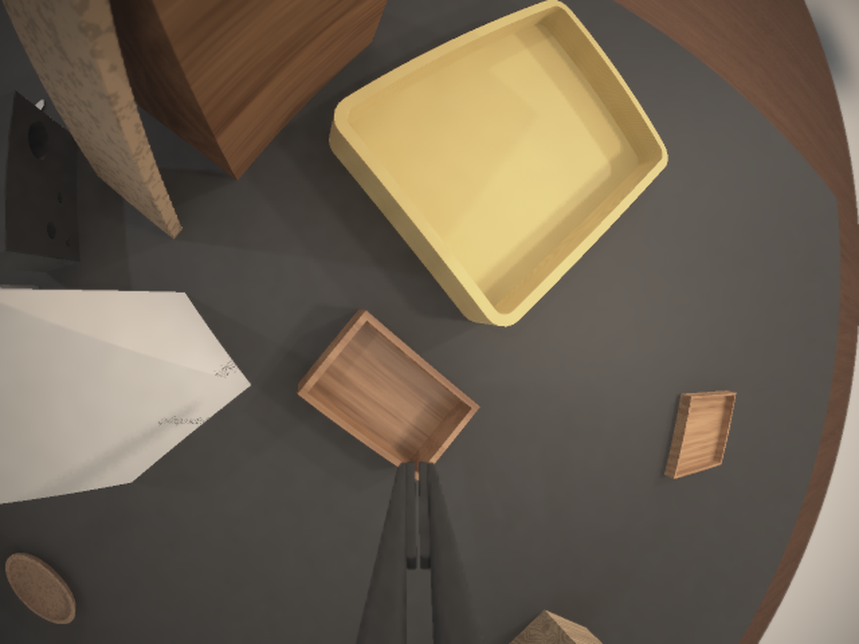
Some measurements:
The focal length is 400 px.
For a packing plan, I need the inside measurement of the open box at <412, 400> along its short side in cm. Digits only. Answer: 3.7
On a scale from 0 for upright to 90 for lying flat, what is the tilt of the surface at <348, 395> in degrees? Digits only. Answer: 90
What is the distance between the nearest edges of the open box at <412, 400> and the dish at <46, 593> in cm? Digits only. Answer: 19.1
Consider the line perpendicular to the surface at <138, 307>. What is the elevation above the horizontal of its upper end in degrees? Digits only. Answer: 0
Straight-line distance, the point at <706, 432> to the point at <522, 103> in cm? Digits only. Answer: 27.6
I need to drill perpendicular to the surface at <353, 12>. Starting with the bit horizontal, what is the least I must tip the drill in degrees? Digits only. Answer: 0
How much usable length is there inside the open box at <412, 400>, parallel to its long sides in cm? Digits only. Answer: 6.1
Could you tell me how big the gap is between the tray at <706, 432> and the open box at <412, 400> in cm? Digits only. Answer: 17.2
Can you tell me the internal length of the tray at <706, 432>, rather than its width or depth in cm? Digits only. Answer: 6.8
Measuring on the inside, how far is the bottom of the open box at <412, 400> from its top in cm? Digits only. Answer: 1.6
